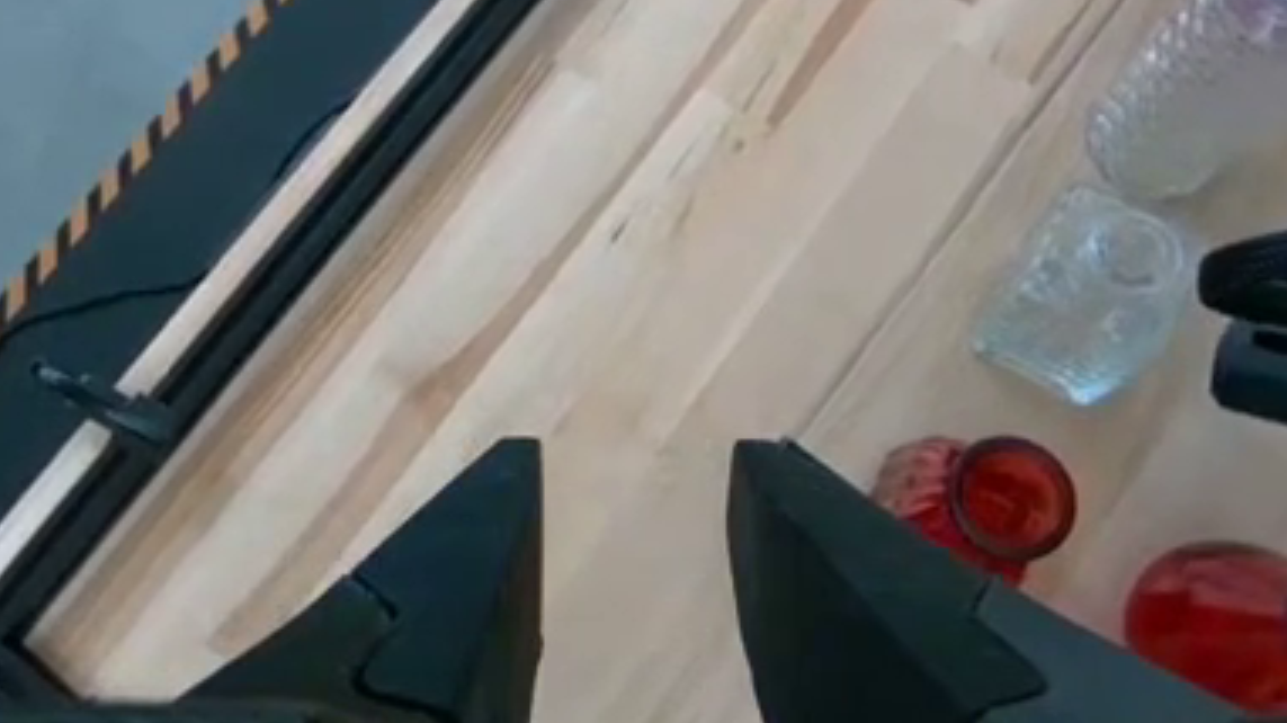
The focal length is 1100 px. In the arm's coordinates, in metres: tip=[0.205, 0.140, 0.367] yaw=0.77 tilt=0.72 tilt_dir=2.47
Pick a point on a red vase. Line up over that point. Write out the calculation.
Red vase: at (1281, 633)
Going straight down, the gripper lands at: (685, 667)
Gap right in the picture ≈ 0.176 m
Gap up in the picture ≈ 0.001 m
Picture right, in the arm's axes = (cos(yaw), sin(yaw)) = (cos(0.77), sin(0.77)) = (0.718, 0.696)
Picture up, in the arm's axes = (-sin(yaw), cos(yaw)) = (-0.696, 0.718)
Move = gap right * picture right + gap up * picture up = 0.176 * (0.718, 0.696) + 0.001 * (-0.696, 0.718) = (0.126, 0.123) m
New position = tip + move = (0.205, 0.140) + (0.126, 0.123) = (0.331, 0.263) m
Length of the move = sqrt(0.126^2 + 0.123^2) = 0.176 m
Lined up before moving (within 0.02 m)? 0.176 >= 0.02, so no
